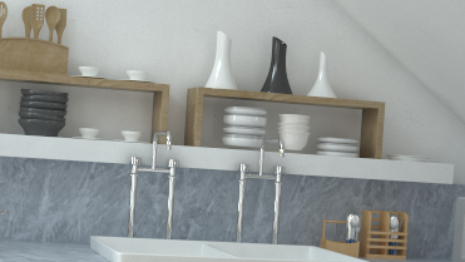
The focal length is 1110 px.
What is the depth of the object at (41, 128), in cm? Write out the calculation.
Edge pixels: (18, 123), (64, 127)
Real size ~ 19.7 cm
Size in pixels = sqrt((64 - 18)**2 + (127 - 123)**2) = 46 px
Depth = focal length * real size / size in pixels = 1110 * 19.7 / 46 = 475.4 cm
